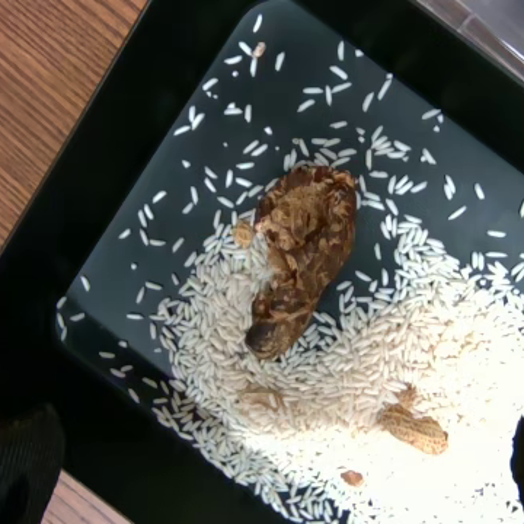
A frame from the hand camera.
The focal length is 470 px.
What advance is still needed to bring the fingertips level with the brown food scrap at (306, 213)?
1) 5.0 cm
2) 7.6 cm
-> 2
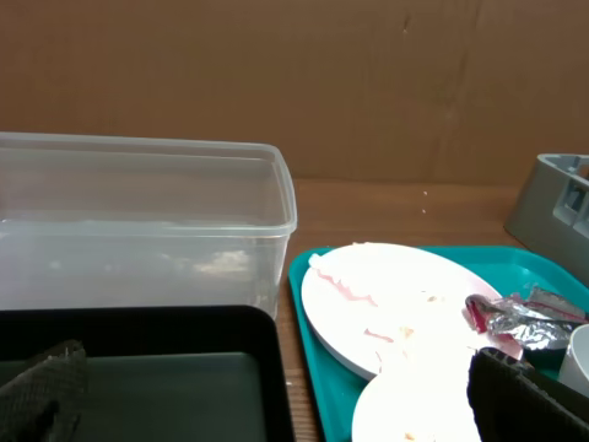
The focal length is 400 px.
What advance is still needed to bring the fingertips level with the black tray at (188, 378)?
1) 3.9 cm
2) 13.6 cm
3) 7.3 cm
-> 2
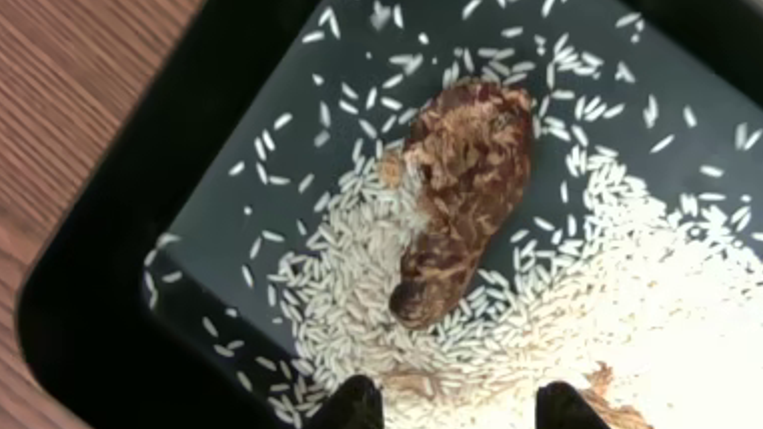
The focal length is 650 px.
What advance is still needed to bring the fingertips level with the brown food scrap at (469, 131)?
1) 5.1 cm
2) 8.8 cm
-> 2
